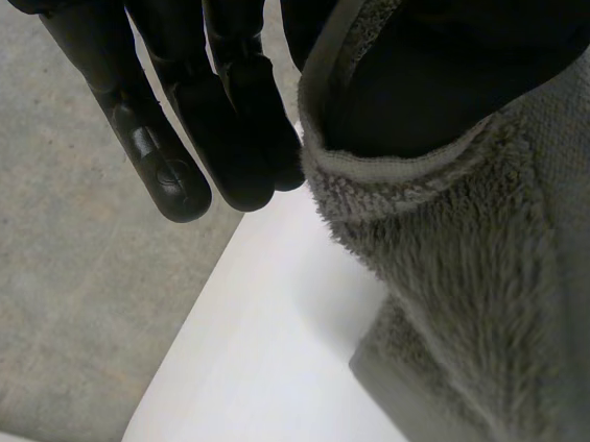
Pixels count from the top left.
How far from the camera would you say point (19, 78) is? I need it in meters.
Around 0.410 meters.
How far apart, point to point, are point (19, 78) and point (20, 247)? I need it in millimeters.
I'd say 174 millimeters.
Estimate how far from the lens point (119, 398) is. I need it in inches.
Close to 18.9 inches.
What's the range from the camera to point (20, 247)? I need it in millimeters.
Its depth is about 427 millimeters.
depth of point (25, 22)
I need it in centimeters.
Around 40.7 centimeters.
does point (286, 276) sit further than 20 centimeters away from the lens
Yep.
